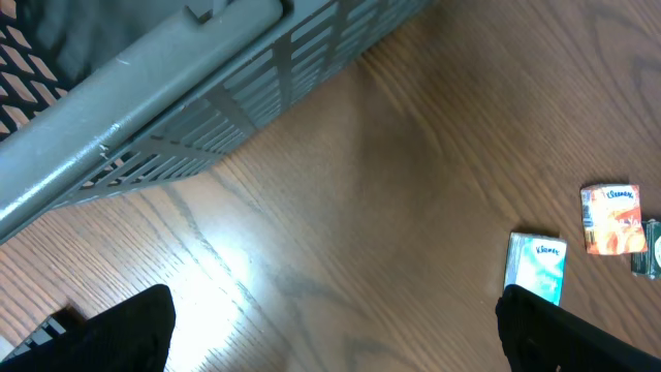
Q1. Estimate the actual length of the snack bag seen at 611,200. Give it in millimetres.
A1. 74 mm

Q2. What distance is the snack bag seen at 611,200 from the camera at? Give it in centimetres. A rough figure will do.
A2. 35 cm

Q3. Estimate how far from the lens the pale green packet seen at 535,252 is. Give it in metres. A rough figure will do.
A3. 0.34 m

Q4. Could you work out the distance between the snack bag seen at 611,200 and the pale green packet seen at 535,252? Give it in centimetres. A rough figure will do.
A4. 10 cm

